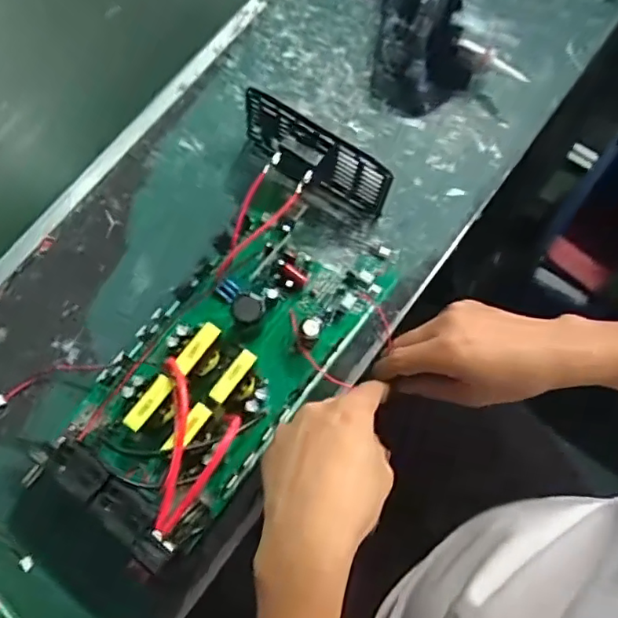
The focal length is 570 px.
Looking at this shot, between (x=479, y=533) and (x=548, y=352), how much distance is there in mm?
162

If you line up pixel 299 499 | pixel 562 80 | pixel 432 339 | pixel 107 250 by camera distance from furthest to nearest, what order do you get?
1. pixel 562 80
2. pixel 107 250
3. pixel 432 339
4. pixel 299 499

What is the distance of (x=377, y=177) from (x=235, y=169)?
5.07 inches

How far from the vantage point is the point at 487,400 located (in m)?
0.42

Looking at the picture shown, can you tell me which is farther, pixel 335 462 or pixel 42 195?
pixel 42 195

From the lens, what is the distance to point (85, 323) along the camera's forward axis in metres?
0.45

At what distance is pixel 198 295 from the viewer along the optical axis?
44.0 centimetres

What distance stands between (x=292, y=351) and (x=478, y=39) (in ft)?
1.09

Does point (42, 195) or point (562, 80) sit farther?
point (42, 195)

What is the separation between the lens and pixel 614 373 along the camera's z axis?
0.41 m

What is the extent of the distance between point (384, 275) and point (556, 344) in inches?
5.34

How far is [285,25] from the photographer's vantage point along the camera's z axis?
52.6cm

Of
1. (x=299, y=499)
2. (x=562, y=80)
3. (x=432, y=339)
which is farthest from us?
(x=562, y=80)

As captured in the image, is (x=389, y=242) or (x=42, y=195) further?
(x=42, y=195)

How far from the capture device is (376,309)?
17.82 inches

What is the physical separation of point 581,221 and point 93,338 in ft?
3.42

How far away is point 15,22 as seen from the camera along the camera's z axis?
125.2cm

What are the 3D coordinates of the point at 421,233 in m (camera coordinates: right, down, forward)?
(0.093, -0.062, 0.478)

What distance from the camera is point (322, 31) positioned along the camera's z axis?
530 mm

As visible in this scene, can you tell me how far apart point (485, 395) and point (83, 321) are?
31.2 cm

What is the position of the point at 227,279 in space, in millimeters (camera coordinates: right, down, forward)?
(-63, -22, 441)

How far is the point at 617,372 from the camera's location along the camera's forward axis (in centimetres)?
41.3

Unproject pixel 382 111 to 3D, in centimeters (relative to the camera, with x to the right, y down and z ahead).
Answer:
(6.4, -17.2, 50.7)
